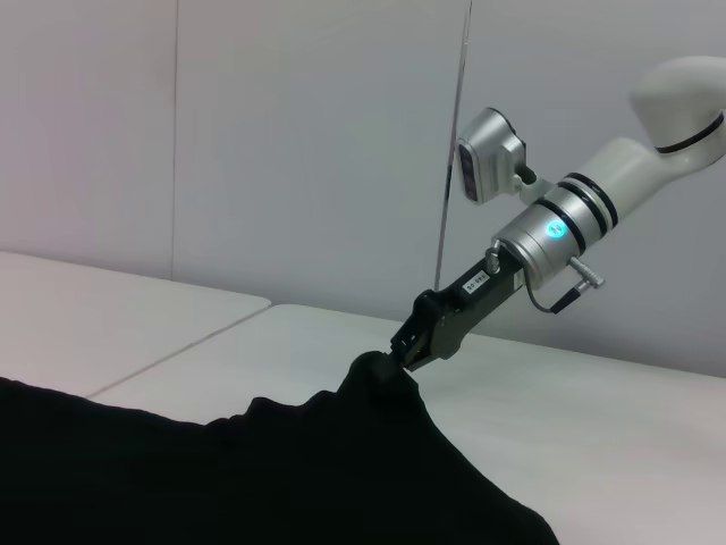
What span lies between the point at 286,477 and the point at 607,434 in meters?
0.281

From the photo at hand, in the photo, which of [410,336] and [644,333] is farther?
[644,333]

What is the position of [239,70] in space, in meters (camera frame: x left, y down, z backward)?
(0.142, -0.252, -0.854)

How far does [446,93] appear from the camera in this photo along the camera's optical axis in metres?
0.791

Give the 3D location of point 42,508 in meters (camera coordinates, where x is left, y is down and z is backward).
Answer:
(0.176, 0.131, -0.392)

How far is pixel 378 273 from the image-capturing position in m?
0.853

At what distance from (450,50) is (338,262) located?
282 millimetres

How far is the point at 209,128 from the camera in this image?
880 millimetres

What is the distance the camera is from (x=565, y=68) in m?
0.751

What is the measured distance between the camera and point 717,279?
750 millimetres

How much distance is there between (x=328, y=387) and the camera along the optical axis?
61.4 cm

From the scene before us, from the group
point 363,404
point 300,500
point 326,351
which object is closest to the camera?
point 300,500

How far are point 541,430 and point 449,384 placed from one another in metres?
0.108

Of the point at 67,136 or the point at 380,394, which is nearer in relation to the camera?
the point at 380,394

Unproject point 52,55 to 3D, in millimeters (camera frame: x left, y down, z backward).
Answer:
(397, -290, -916)

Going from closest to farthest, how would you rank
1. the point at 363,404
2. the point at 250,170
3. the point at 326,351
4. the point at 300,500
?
1. the point at 300,500
2. the point at 363,404
3. the point at 326,351
4. the point at 250,170

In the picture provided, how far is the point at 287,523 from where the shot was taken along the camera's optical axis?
390mm

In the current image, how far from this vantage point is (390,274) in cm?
84.9

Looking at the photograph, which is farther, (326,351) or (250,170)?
(250,170)

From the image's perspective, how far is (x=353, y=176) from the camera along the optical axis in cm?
84.0

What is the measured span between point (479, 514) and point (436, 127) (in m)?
0.501

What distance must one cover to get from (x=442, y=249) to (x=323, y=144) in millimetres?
193

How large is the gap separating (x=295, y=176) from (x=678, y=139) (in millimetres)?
468
